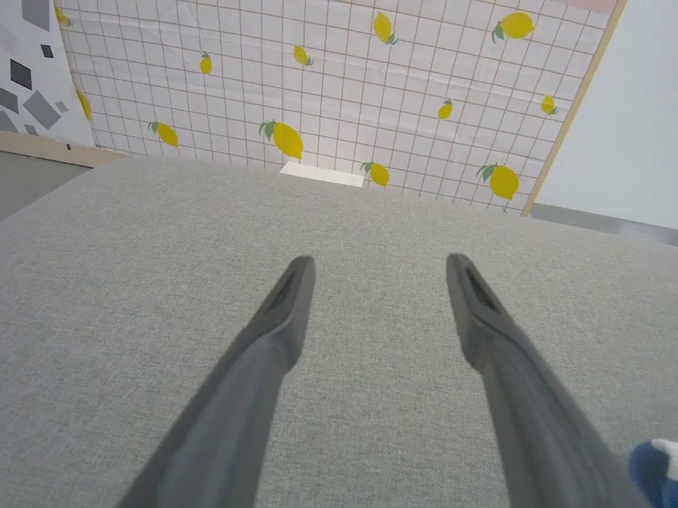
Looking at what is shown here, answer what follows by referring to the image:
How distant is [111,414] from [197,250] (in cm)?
14.2

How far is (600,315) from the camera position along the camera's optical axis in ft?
0.931

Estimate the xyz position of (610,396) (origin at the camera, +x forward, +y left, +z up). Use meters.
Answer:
(0.222, -0.185, -0.099)

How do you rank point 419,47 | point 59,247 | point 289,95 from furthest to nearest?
point 289,95, point 419,47, point 59,247

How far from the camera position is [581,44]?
67.6 centimetres

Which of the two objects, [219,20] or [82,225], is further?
[219,20]

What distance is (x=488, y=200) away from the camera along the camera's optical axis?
0.919m

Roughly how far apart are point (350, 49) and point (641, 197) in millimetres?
1028

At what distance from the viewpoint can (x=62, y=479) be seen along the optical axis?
0.562 ft

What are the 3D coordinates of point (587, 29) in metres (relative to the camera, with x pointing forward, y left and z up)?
(0.660, -0.524, 0.476)

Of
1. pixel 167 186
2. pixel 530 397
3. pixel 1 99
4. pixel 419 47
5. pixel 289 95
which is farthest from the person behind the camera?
pixel 1 99

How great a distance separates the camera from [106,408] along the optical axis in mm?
198

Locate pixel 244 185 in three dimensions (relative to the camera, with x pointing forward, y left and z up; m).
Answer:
(0.410, 0.111, 0.081)

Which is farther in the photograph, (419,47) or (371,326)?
(419,47)

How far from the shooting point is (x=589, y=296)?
30.2 cm

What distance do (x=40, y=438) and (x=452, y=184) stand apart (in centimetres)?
90.9

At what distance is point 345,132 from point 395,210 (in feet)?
1.823

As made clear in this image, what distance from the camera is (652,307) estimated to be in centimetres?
29.8

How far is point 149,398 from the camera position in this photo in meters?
0.203

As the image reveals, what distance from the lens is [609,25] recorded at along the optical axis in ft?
2.125

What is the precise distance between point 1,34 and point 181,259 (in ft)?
3.523

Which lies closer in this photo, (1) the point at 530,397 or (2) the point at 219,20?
(1) the point at 530,397

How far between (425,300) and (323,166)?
0.741 m
